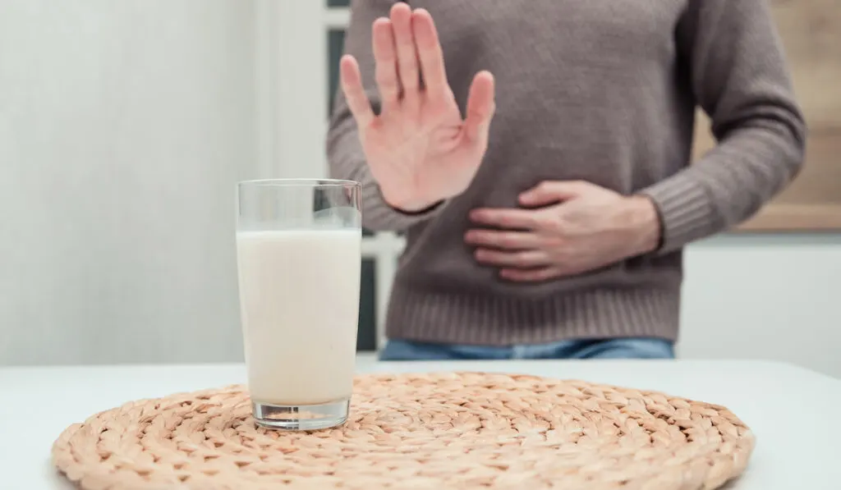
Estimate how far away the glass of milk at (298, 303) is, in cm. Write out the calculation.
Edge pixels: (298, 178), (298, 429)
Real span: about 15.2 cm
Span in the image = 429 - 178 = 251 px
Focal length: about 810 px
Depth = focal length * real span / span in the image = 810 * 15.2 / 251 = 49.1 cm
